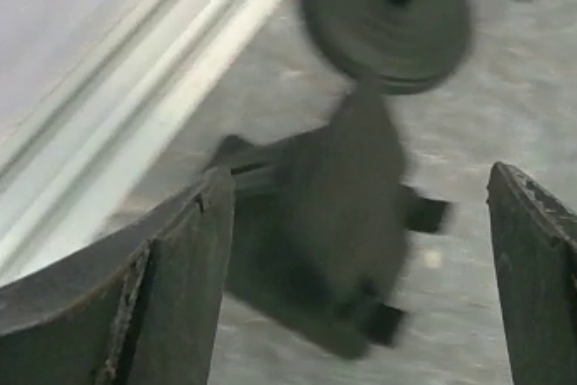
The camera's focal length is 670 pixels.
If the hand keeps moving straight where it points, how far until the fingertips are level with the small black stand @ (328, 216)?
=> About 1.2 inches.
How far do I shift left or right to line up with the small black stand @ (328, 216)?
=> 0.5 inches to the left.
